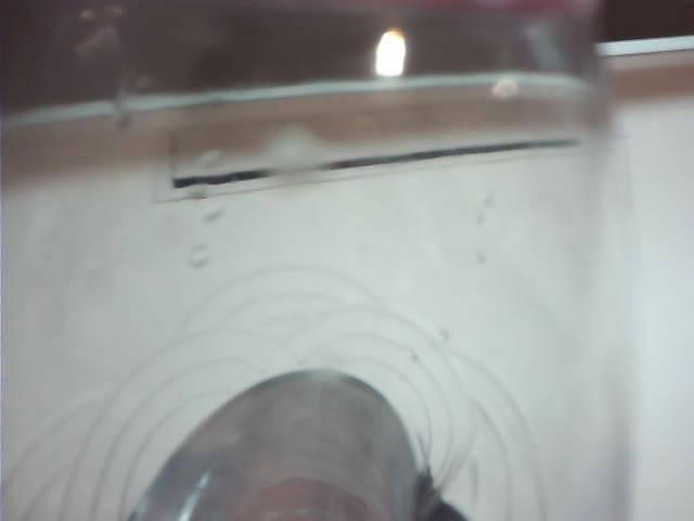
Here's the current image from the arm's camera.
Question: Which of the surface at (306,76) and the surface at (9,344) is at the greater distance from the camera?
Answer: The surface at (306,76) is the more distant one.

Question: Estimate the distance between the camera and the surface at (26,135). Answer in mm. No need to be exact.
Answer: It's about 427mm away.

Question: What is the distance between the camera and the surface at (168,172)? Answer in mm. No need to be exact.
Answer: About 395mm.

Question: Distance, the surface at (27,103) to the surface at (306,76)? Answer in mm. No need to be exact.
Answer: Around 244mm.

Question: Tell me the distance from the camera to the surface at (18,159). Answer in mm. No need to be exact.
Answer: Around 400mm.

Question: Looking from the camera, how much further away is the surface at (27,103) than the surface at (91,220)? Answer in mm. No need to be exact.
Answer: The gap is 76mm.

Question: Length of the straight line joining the surface at (168,172) and the surface at (18,159)? Answer in mm. No need to be exact.
Answer: Best guess: 124mm.

Question: Estimate, in the real 3D scene, the distance from the surface at (26,135) to the surface at (91,220). Answer in mm. No need to be exact.
Answer: They're about 148mm apart.

